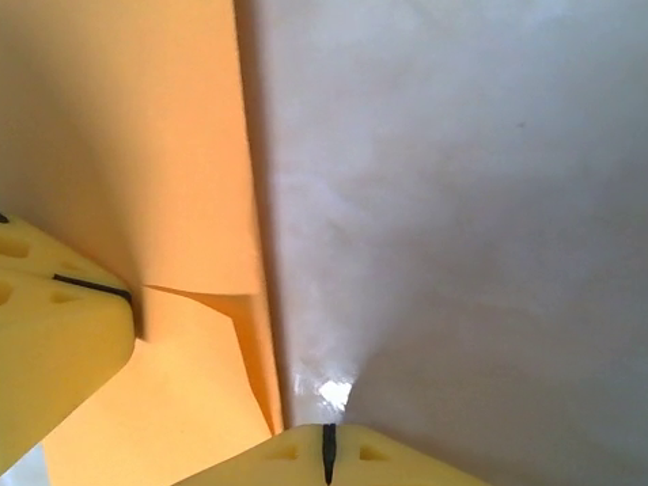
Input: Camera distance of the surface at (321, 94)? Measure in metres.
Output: The surface at (321, 94) sits about 0.084 metres away.
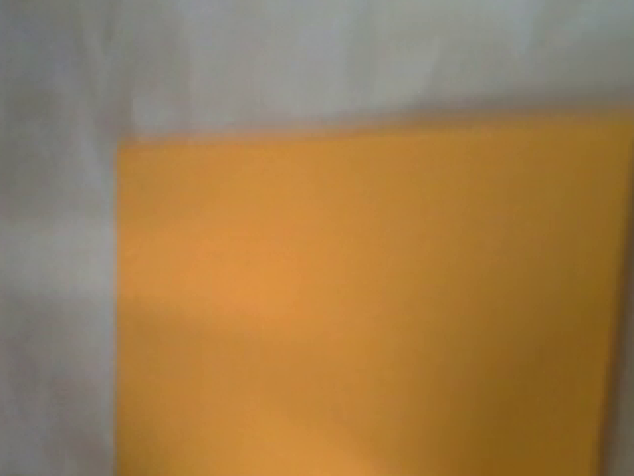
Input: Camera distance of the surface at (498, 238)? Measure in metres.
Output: The surface at (498, 238) sits about 0.103 metres away.
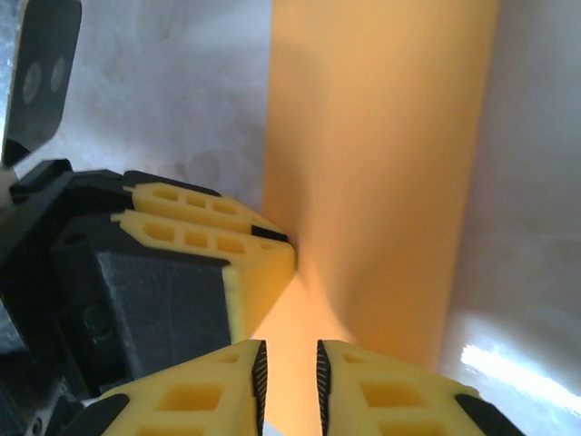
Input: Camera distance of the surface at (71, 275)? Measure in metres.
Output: The surface at (71, 275) sits about 0.099 metres away.
